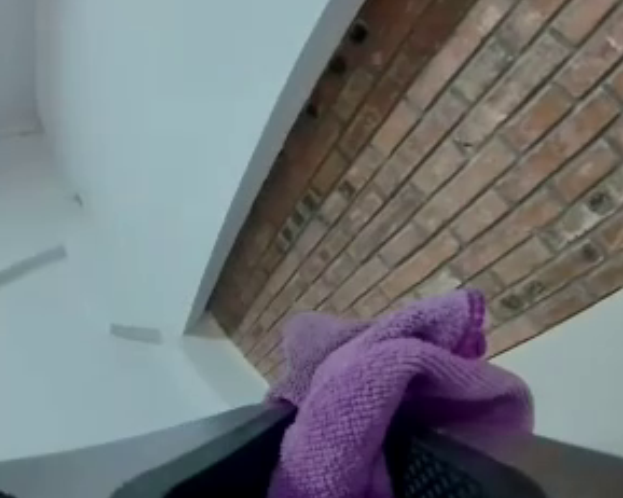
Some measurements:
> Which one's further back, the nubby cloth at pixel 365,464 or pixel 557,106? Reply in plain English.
Pixel 557,106 is the farther one.
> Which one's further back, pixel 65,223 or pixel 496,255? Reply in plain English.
Pixel 65,223 is the farther one.
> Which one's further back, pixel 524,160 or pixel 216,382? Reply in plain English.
Pixel 216,382 is the farther one.
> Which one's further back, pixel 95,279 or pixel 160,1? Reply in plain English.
Pixel 95,279 is the farther one.
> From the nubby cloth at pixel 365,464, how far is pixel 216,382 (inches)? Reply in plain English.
approx 56.5 inches
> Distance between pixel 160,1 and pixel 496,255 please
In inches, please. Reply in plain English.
approx 37.1 inches
